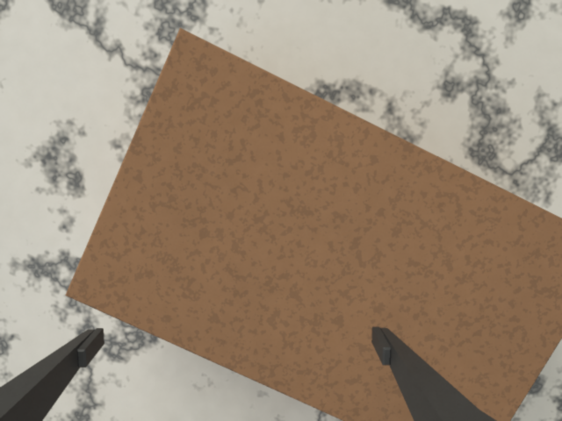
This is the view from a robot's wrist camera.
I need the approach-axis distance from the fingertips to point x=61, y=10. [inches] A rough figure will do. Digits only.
5
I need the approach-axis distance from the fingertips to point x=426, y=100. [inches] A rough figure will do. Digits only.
5
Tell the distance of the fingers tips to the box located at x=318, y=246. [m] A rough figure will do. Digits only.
0.05
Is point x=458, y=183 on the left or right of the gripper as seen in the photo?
right
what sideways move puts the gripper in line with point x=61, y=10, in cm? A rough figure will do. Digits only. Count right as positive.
-10
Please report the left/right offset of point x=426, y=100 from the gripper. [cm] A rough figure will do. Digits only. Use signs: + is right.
+9
